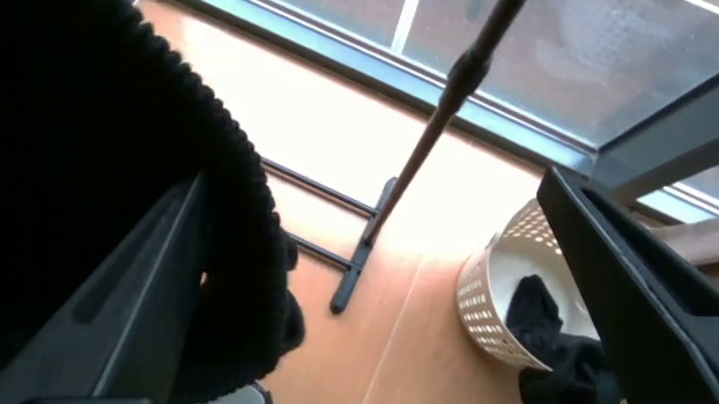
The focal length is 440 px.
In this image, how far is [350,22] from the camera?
3.988 feet

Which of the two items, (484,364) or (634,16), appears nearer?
(634,16)

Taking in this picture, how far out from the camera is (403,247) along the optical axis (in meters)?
1.170

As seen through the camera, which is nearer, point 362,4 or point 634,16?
point 634,16

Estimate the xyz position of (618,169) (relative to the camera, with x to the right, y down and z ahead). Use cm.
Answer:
(65.6, -8.3, 111.5)

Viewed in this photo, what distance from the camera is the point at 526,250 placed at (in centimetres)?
117.5

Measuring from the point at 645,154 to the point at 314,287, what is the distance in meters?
0.851

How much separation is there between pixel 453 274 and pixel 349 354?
0.342 meters

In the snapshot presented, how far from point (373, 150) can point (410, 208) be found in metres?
0.193

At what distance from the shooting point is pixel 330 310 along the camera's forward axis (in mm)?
1105

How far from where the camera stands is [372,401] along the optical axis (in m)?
1.058

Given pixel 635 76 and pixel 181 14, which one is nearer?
pixel 635 76

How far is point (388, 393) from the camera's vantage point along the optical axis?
3.503ft

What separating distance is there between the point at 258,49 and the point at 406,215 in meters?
0.649

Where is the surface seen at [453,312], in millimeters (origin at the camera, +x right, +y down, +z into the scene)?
(245, 288, 1142)

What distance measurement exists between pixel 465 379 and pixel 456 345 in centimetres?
8.4

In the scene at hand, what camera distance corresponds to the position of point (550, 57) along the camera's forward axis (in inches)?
40.79

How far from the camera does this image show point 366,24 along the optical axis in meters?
1.198

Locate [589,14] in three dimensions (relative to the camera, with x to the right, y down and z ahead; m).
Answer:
(0.470, -0.384, 0.895)

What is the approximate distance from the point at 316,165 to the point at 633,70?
78.3 cm

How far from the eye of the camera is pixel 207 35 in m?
1.270
